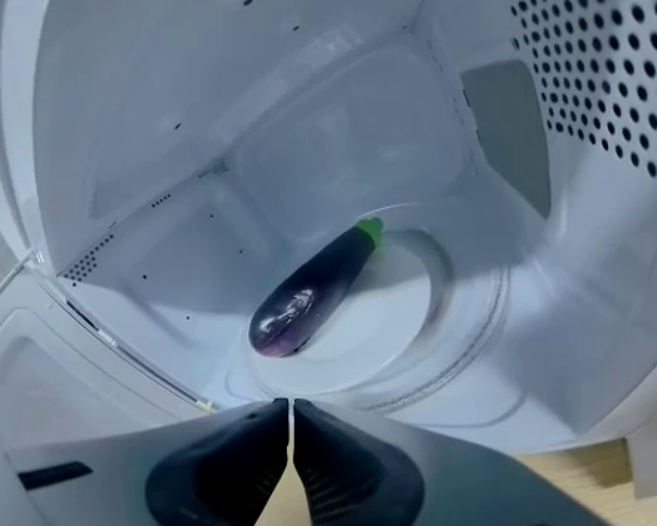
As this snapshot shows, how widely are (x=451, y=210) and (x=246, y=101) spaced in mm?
230

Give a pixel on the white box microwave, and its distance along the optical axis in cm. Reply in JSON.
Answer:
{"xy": [257, 131], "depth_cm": 24.9}

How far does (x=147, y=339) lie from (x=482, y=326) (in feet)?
0.877

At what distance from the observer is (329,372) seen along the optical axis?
15.6cm

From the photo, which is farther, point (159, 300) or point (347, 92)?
point (347, 92)

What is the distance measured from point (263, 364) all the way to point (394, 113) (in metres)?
0.284

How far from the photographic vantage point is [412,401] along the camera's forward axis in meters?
0.113

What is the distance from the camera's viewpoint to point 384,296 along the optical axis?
0.190m

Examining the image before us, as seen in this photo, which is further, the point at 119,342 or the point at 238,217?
the point at 238,217

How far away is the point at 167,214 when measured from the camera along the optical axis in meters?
0.205

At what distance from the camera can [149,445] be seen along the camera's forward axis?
0.041 metres

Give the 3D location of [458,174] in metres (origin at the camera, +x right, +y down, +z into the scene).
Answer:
(0.144, -0.098, 0.232)

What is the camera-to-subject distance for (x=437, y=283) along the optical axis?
6.72 inches

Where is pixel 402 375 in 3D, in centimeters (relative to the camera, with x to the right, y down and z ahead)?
(4.7, 6.8, 12.8)

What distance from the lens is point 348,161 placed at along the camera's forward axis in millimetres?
262

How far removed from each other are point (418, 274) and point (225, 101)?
231 mm

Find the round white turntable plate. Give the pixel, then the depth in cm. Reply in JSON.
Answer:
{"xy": [406, 312], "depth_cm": 16.6}

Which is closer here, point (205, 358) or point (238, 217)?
point (205, 358)

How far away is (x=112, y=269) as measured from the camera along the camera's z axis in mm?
143
